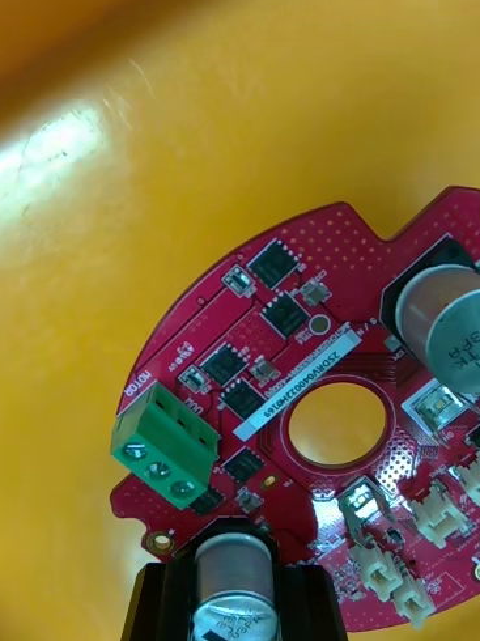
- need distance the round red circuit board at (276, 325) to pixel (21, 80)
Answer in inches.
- It comes to 3.1 in.
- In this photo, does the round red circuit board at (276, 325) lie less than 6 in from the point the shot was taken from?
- yes
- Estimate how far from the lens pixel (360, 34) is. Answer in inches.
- Pixel (360, 34) sits about 4.9 in away.
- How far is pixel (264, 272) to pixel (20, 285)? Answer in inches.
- The distance is about 2.5 in.
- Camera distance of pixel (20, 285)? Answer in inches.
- Pixel (20, 285) sits about 5.1 in away.
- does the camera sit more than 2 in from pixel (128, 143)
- yes
